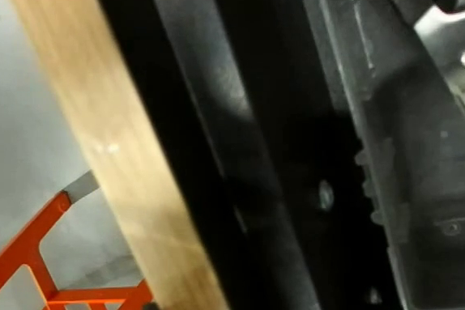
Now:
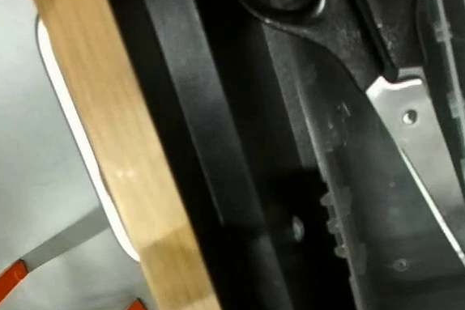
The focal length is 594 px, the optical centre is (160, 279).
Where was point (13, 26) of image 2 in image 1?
out of view
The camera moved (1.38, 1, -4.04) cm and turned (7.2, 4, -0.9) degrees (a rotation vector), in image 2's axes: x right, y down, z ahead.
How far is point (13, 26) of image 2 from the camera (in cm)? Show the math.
In image 1: out of view, so can't triangulate
Estimated depth ≈ 103.1 cm
